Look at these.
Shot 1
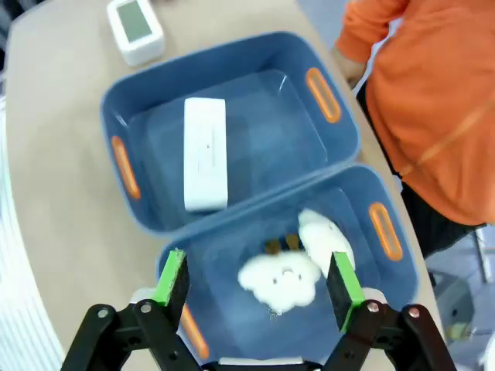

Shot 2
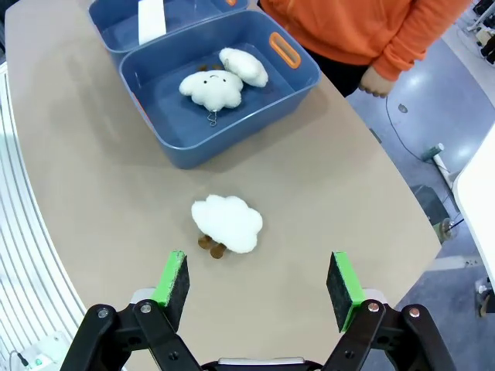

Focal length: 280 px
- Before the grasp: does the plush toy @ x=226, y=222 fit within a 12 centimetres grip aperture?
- yes
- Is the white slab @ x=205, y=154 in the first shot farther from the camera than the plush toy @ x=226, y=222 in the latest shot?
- no
